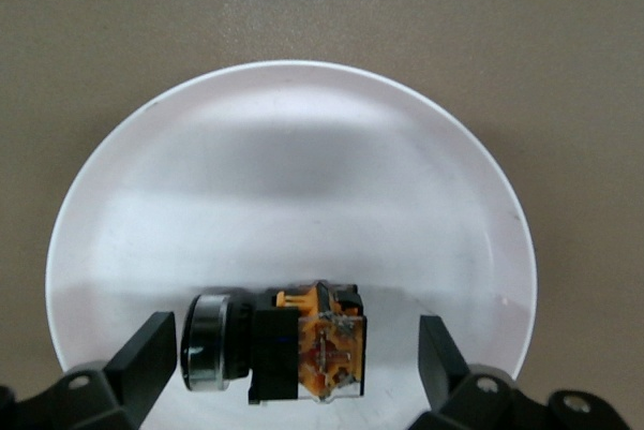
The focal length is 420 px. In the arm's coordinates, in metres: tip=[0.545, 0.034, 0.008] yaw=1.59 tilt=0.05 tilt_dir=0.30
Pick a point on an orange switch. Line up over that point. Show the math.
Orange switch: pixel (304, 344)
Where the gripper would land: (301, 325)
Error right in the image ≈ 0.002 m
Error up in the image ≈ -0.001 m
Image right, in the arm's axes = (cos(yaw), sin(yaw)) = (cos(1.59), sin(1.59)) = (-0.019, 1.000)
Image up, in the arm's axes = (-sin(yaw), cos(yaw)) = (-1.000, -0.019)
Move = error right · image right + error up · image up = 0.002 · (-0.019, 1.000) + (-0.001) · (-1.000, -0.019) = (0.001, 0.002) m
Target = tip + move = (0.545, 0.034) + (0.001, 0.002) = (0.546, 0.036) m
Length of the move = √(0.001² + 0.002²) = 0.002 m
Already lined up (within 0.02 m)? 0.002 < 0.02, so yes
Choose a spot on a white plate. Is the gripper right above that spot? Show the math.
White plate: pixel (294, 162)
Where the gripper would land: (301, 325)
Error right in the image ≈ -0.002 m
Error up in the image ≈ 0.064 m
Image right, in the arm's axes = (cos(yaw), sin(yaw)) = (cos(1.59), sin(1.59)) = (-0.019, 1.000)
Image up, in the arm's axes = (-sin(yaw), cos(yaw)) = (-1.000, -0.019)
Move = error right · image right + error up · image up = -0.002 · (-0.019, 1.000) + 0.064 · (-1.000, -0.019) = (-0.064, -0.003) m
Target = tip + move = (0.545, 0.034) + (-0.064, -0.003) = (0.481, 0.031) m
Length of the move = √((-0.064)² + (-0.003)²) = 0.064 m
Lined up (within 0.02 m)? 0.064 ≥ 0.02, so no
